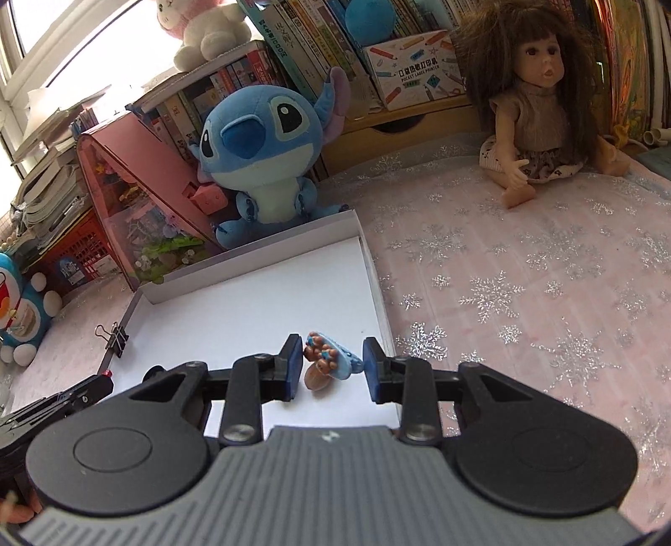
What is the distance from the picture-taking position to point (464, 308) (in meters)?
0.224

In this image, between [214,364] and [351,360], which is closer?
[351,360]

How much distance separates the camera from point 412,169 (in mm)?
382

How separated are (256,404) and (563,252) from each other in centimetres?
27.4

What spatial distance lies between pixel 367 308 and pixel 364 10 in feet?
1.200

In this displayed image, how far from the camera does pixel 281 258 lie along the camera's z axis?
34.1 cm

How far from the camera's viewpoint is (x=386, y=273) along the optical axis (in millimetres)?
281

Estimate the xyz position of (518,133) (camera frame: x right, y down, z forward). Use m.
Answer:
(0.218, -0.155, 0.293)

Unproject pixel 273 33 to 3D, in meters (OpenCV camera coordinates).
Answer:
(-0.081, -0.325, 0.342)

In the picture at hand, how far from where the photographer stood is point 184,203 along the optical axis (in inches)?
14.13

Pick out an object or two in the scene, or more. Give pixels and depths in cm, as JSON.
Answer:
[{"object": "small blue hair clip", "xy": [336, 357], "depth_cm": 14.2}]

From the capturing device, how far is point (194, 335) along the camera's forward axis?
0.301m

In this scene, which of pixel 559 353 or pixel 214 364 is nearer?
pixel 559 353

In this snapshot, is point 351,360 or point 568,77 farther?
point 568,77

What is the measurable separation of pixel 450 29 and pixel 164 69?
52.0cm

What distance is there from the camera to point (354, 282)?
0.926 ft

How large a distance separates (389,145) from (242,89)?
206 millimetres

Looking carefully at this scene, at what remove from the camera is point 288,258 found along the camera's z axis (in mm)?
341
